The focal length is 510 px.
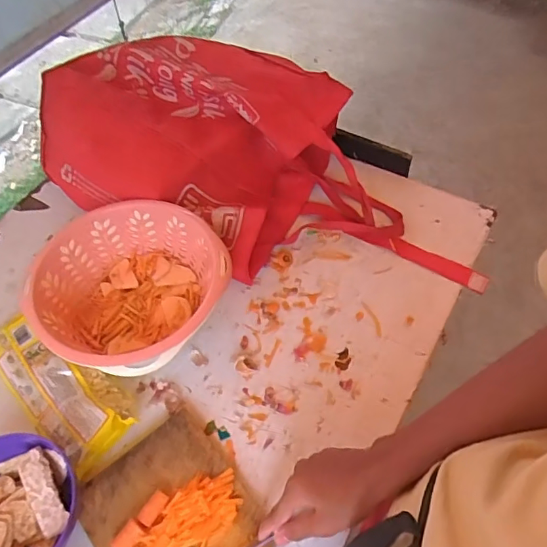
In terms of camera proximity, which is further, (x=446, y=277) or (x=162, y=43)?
(x=162, y=43)

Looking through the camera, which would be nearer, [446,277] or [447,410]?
[447,410]

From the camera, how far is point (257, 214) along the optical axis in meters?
0.734

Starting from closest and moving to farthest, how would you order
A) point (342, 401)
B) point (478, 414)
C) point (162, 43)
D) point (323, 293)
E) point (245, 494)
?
point (478, 414) → point (245, 494) → point (342, 401) → point (323, 293) → point (162, 43)

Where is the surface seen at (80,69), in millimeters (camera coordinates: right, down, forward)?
(-307, -325, 807)

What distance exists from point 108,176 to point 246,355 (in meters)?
0.325

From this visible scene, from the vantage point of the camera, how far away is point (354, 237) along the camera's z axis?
0.780 meters

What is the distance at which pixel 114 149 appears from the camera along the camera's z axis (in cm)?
71.3

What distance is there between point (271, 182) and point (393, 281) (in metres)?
0.239

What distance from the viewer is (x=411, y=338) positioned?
688mm

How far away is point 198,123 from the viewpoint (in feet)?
2.509

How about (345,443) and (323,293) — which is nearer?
(345,443)

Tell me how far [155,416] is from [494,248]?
1450 millimetres

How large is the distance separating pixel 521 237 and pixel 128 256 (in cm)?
143.9

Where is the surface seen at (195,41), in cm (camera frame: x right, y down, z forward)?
(-13.2, -39.0, 85.3)

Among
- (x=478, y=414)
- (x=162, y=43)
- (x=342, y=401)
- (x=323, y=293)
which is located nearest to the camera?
(x=478, y=414)

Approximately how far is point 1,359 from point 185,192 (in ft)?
1.096

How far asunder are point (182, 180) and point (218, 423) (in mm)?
352

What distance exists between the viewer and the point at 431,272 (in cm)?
74.2

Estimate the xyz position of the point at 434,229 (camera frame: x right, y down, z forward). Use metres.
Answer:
(0.254, -0.070, 0.801)

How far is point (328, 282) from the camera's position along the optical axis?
739 millimetres

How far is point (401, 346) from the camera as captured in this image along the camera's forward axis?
681 mm

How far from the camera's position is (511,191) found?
1.817 metres
